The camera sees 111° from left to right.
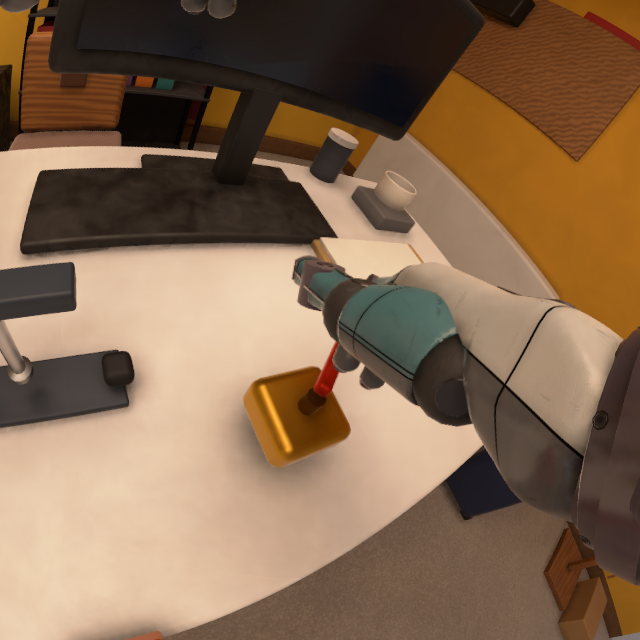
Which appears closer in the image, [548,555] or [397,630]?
[397,630]

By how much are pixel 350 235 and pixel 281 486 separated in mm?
485

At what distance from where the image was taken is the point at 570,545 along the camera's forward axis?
128.9cm

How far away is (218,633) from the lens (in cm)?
58.7

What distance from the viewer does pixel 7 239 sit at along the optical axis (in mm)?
276

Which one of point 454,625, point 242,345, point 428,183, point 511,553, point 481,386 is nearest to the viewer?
point 481,386

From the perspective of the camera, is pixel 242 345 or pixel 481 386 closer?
pixel 481 386

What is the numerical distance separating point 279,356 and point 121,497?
0.23 metres

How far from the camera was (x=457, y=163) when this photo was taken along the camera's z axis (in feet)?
6.31

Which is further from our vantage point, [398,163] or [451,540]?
[398,163]

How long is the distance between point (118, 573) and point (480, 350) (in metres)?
0.30

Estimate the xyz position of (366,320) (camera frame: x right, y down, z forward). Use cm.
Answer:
(1.7, 0.0, 11.7)

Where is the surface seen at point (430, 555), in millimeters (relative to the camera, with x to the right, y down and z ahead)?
(434, 924, 1012)

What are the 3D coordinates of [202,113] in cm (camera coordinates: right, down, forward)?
(-61.7, -108.4, 141.9)

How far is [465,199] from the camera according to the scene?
1770 millimetres

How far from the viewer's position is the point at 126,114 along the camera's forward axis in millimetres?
1462

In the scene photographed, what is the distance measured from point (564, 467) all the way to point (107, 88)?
1346 millimetres

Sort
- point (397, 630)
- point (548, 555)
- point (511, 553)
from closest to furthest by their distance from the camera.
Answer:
point (397, 630)
point (511, 553)
point (548, 555)

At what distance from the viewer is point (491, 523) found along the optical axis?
1224 millimetres

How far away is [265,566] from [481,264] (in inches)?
74.83

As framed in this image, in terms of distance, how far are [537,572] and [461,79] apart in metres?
3.12

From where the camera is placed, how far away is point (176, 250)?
0.41 meters

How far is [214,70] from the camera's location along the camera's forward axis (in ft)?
1.10
